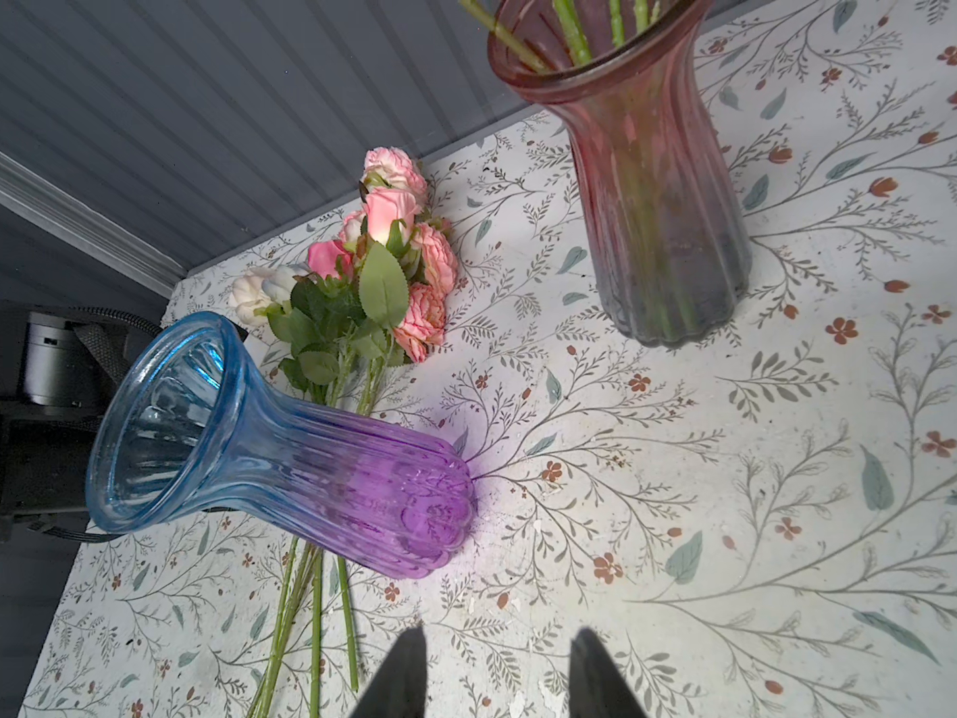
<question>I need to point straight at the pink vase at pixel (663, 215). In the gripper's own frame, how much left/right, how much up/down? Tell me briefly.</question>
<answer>Move 9.0 cm to the right and 5.9 cm up.</answer>
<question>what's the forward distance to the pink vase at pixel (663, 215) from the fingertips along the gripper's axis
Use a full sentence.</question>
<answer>In the gripper's forward direction, the gap from the tips to the pink vase at pixel (663, 215) measures 19.0 cm.</answer>
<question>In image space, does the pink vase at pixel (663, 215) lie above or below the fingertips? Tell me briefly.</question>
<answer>The pink vase at pixel (663, 215) appears above the fingertips in the 2D image.</answer>
